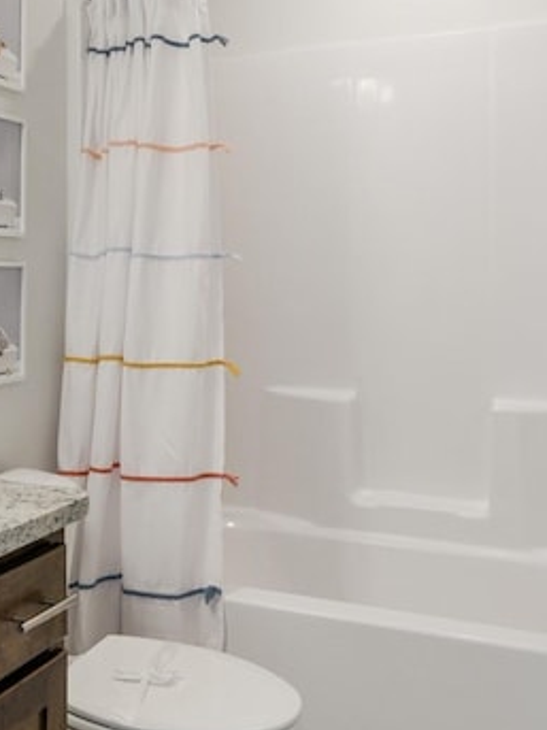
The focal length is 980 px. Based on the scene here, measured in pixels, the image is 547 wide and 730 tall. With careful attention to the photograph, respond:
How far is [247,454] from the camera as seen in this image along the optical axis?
3.23m

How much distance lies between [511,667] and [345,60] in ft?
6.02

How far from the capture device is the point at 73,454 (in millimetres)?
2389

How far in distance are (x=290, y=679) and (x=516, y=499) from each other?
36.6 inches

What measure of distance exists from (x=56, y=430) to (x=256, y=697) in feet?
2.96

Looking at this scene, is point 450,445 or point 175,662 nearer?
point 175,662

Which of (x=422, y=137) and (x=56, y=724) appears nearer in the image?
(x=56, y=724)

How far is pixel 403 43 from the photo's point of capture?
3.06 m

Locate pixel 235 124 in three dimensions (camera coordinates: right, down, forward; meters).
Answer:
(-0.13, -0.79, 3.23)

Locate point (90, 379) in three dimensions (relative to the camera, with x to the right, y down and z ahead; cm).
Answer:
(-46, 4, 239)

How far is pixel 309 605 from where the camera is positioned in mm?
2447

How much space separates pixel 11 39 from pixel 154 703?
4.83ft

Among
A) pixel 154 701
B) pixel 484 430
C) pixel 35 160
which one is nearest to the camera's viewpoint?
pixel 154 701

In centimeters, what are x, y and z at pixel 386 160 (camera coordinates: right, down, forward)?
(33, -63, 308)

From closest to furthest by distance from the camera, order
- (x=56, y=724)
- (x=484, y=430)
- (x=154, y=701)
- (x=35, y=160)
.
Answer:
(x=56, y=724), (x=154, y=701), (x=35, y=160), (x=484, y=430)

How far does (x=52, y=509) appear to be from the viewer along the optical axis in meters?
1.37

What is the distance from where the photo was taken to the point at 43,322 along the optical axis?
2400mm

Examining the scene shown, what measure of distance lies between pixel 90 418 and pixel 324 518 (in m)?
1.01

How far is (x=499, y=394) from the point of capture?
3.01m

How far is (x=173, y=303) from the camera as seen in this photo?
2.35 meters

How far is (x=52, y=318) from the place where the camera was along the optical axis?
2.43 m

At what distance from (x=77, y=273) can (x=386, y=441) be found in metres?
1.19
